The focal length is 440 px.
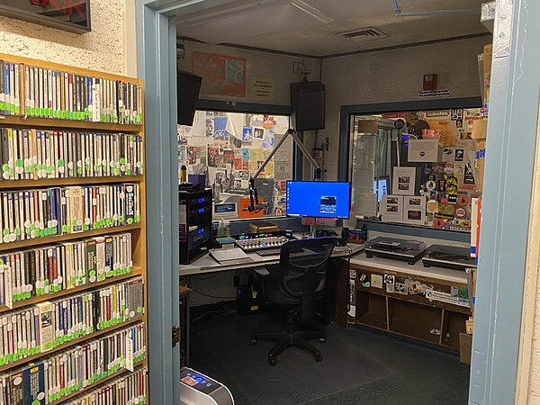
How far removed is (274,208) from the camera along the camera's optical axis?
448 centimetres

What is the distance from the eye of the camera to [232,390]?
9.70ft

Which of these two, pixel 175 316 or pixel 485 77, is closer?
pixel 485 77

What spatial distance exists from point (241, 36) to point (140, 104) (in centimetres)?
201

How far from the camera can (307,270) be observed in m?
3.35

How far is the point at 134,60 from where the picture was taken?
1.53 meters

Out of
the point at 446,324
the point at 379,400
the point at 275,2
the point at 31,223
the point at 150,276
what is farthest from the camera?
the point at 446,324

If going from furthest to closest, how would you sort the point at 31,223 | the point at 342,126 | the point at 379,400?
the point at 342,126 > the point at 379,400 > the point at 31,223

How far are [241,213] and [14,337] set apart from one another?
311cm

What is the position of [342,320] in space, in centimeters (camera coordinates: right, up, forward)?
(65, -106, 396)

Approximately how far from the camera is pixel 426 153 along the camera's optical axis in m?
4.00

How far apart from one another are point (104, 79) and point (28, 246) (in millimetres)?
536

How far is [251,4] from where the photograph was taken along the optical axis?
231 cm

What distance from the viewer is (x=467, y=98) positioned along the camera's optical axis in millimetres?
3713

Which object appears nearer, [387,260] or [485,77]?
[485,77]

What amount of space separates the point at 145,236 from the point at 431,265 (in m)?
2.73

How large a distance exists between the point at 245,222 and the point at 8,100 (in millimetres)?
3168

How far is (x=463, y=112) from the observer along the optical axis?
3.81 m

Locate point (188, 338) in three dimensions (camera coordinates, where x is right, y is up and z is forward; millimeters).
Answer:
(-569, -952, 3074)

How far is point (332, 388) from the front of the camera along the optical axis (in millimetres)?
2994

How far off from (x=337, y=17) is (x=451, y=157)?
182 cm

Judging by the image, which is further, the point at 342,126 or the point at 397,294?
the point at 342,126

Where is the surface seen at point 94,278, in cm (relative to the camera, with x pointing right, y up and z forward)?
(-55, -24, 137)
